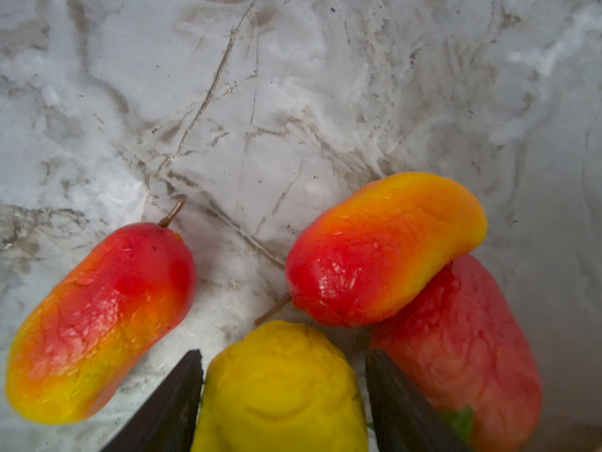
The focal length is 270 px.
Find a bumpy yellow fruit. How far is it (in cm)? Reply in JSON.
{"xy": [282, 401], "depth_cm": 8.6}
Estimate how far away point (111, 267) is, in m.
0.099
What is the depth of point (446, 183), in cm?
10.6
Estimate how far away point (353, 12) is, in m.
0.150
